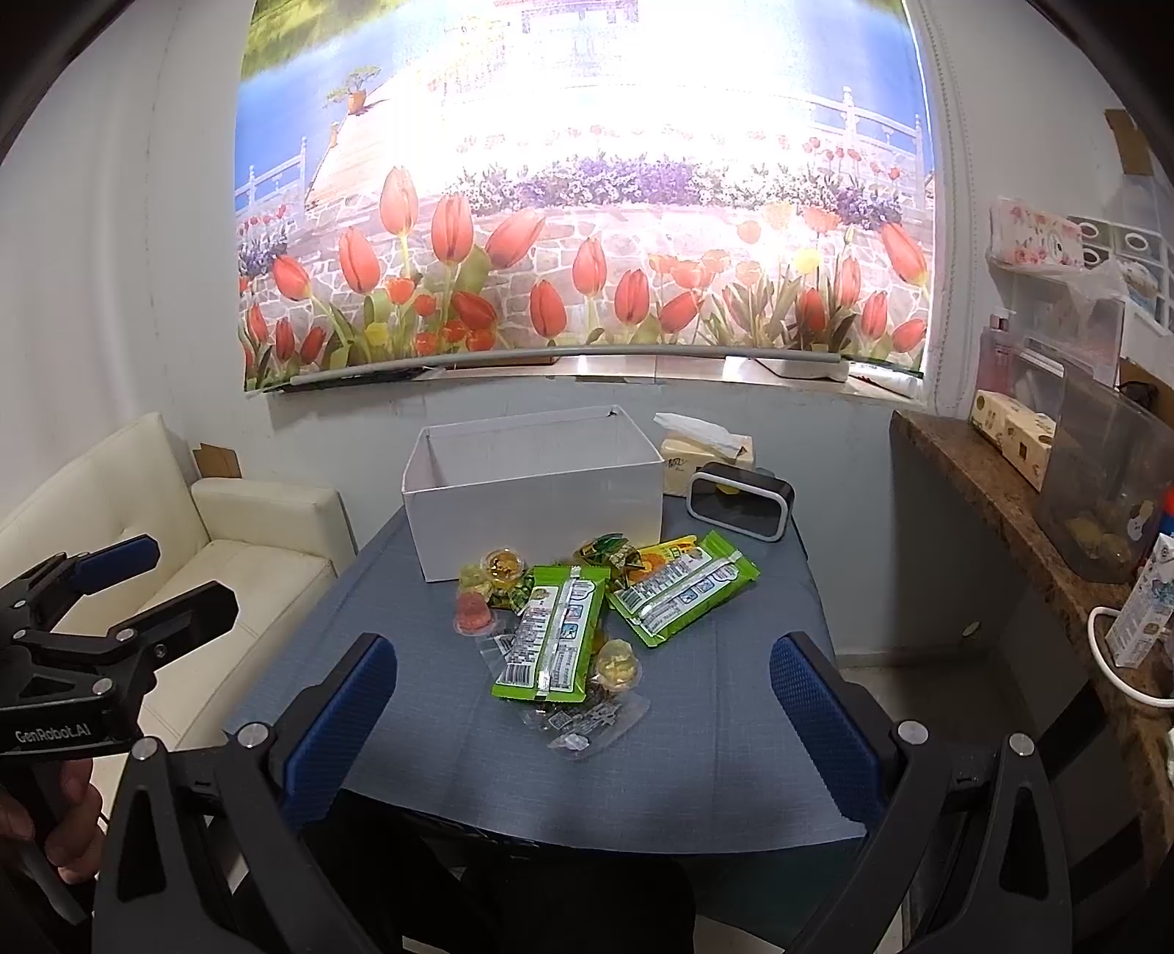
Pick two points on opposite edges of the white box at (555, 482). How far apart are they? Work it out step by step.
Physical size ≈ 28.2 cm
Edges: (405, 508), (663, 465)
Size in pixels = √((663 - 405)² + (508 - 465)²) = 262 px
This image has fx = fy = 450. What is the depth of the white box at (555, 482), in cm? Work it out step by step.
Distance = focal length · physical size / size in pixels = 450 · 28.2 / 262 = 48.4 cm
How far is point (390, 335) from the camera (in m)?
0.752
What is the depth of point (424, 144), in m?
0.552
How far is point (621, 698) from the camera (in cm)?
35.8
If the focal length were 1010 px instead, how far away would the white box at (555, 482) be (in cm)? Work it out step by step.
Distance = focal length · physical size / size in pixels = 1010 · 28.2 / 262 = 108.7 cm
